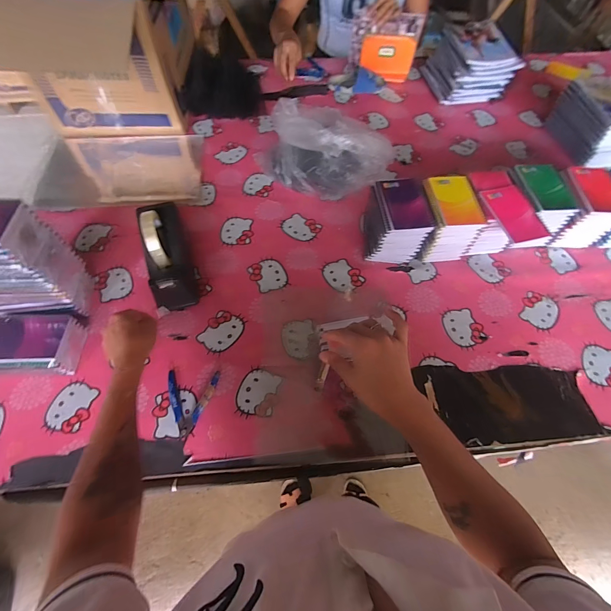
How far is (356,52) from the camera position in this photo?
3.433 ft

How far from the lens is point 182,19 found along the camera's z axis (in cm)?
93.9

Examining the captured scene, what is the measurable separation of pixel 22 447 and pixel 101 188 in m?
0.813

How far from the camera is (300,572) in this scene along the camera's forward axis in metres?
0.237

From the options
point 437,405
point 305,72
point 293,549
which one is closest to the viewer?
point 293,549

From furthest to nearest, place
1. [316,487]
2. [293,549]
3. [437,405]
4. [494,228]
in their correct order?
[316,487] > [494,228] > [437,405] > [293,549]

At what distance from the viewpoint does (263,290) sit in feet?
2.204

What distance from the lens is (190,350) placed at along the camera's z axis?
1.988ft

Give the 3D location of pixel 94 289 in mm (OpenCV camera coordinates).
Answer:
(-431, -33, 663)

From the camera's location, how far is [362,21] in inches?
38.39

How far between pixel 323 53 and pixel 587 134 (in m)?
0.960

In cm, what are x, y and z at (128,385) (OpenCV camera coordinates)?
(-23.8, 10.8, 43.5)

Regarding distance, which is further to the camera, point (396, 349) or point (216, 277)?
point (216, 277)

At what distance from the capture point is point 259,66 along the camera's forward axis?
41.94 inches

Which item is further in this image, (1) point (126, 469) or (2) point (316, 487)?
(2) point (316, 487)

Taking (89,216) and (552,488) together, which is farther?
(552,488)

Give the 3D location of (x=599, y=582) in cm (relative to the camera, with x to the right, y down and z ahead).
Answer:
(111.4, 104.6, 122.6)

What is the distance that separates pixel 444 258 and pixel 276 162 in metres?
0.454

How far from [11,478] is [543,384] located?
2.983 ft

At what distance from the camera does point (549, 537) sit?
1291 millimetres

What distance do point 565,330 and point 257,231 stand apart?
0.674 metres

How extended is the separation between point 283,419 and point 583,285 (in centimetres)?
68.9

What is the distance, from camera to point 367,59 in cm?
104.5
